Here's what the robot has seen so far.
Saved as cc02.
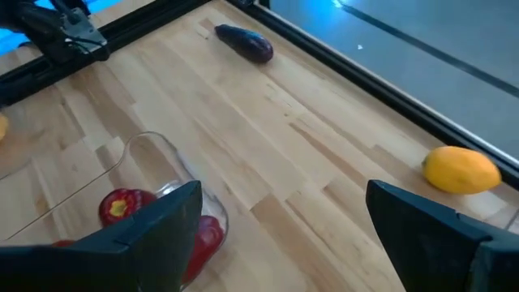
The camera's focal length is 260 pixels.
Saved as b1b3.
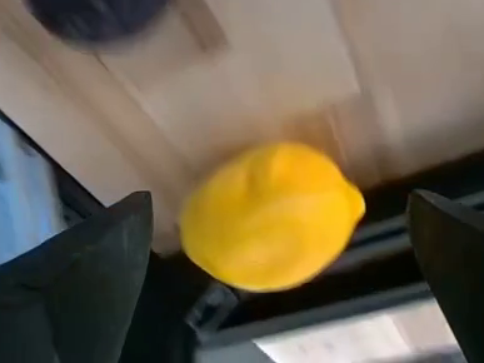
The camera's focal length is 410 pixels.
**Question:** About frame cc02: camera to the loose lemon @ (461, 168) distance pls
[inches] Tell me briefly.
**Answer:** Around 12.1 inches.

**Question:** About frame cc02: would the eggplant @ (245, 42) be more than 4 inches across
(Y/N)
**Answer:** N

